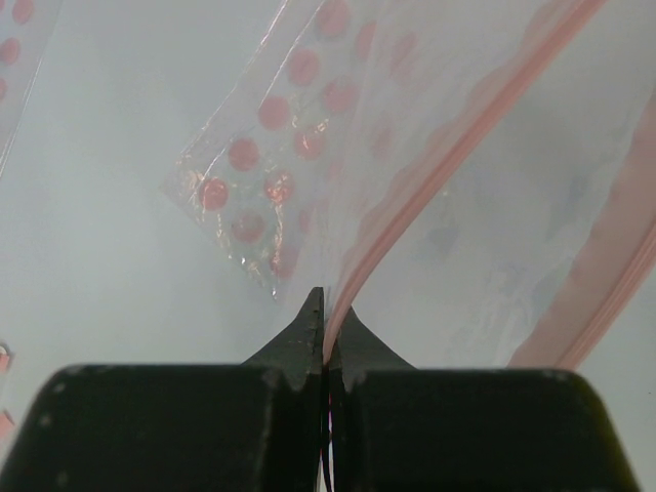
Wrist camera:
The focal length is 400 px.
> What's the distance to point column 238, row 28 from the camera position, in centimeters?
That's 32.6cm.
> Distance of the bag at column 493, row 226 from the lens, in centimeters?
About 27.4cm from the camera.
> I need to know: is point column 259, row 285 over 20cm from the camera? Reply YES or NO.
YES
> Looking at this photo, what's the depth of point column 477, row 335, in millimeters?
The depth is 271mm.
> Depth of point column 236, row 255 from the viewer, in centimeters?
Point column 236, row 255 sits about 31.9cm away.
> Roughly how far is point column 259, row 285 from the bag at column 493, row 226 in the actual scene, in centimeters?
Straight line: 17.1cm.
